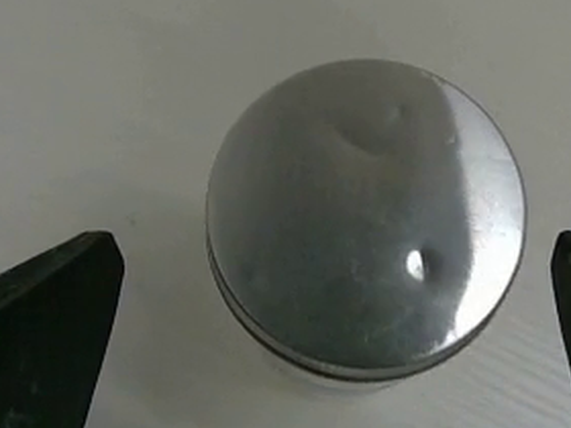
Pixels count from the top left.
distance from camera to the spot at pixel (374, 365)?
about 13.2 cm
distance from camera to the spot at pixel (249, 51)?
about 31.2 cm
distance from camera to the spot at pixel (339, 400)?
about 27.6 cm
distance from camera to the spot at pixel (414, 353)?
about 13.2 cm
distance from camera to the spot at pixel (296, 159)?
about 14.0 cm
